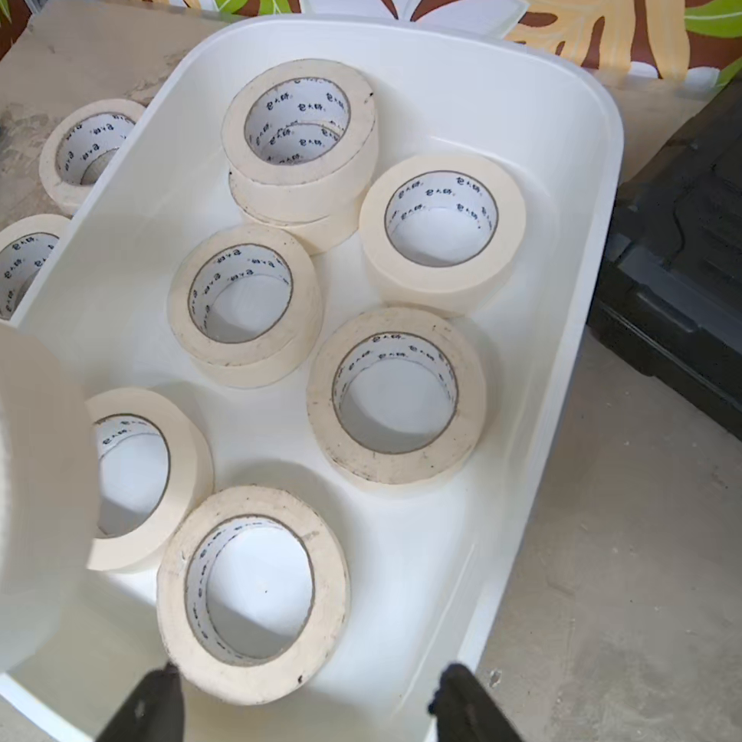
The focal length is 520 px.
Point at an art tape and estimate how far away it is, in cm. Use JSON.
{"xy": [77, 152], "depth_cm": 49.3}
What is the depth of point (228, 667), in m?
0.293
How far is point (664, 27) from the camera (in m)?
0.427
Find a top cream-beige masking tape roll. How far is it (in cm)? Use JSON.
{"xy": [302, 132], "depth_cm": 43.5}
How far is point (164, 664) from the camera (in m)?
0.329
